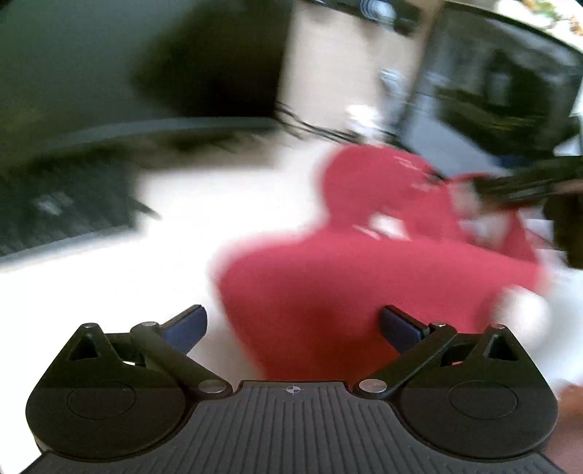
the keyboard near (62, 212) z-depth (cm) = 22
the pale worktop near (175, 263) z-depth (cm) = 26
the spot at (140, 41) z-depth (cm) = 19
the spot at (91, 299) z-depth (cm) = 21
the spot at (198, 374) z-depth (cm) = 7
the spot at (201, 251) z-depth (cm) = 28
